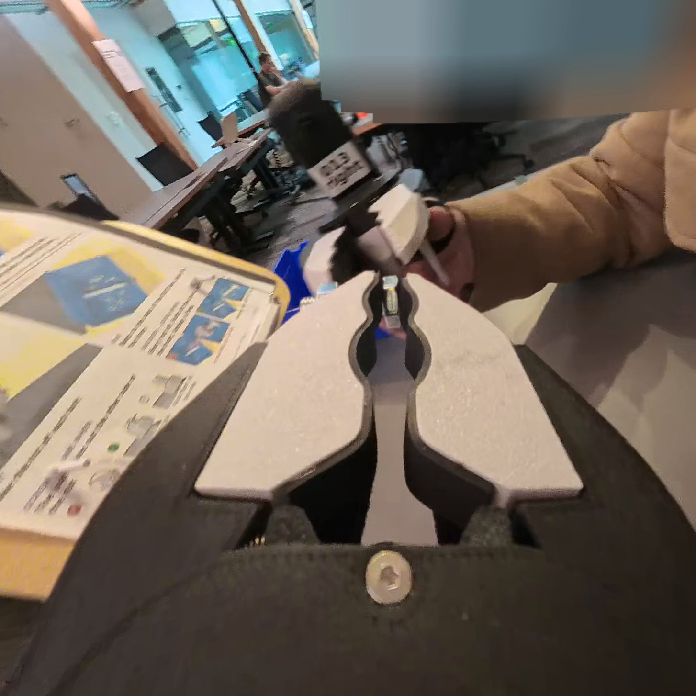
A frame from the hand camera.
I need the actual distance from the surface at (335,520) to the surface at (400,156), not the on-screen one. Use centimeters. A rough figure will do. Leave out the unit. 312
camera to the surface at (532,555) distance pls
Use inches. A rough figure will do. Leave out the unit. 2
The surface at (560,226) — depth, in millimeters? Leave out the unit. 337
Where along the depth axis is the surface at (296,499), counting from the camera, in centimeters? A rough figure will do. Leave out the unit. 7
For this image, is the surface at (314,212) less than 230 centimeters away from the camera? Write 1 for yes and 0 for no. 0
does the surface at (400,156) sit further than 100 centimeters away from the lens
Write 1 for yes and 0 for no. 1
